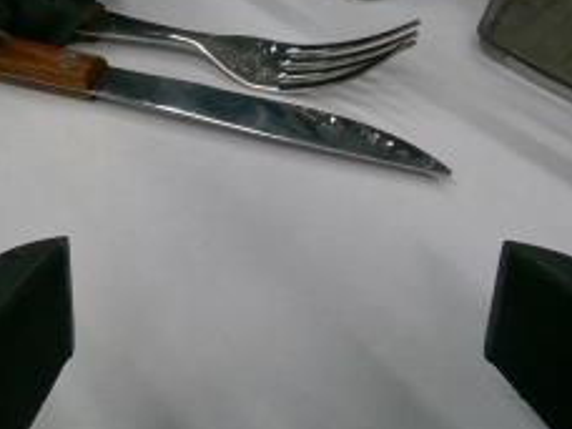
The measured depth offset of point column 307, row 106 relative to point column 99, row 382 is 55 millimetres.
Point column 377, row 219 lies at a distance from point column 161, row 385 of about 69 millimetres.
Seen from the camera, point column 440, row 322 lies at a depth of 130 millimetres.
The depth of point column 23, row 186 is 144 millimetres.
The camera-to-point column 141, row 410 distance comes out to 112 millimetres.
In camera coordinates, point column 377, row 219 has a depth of 146 millimetres.
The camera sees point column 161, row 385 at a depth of 115 millimetres.
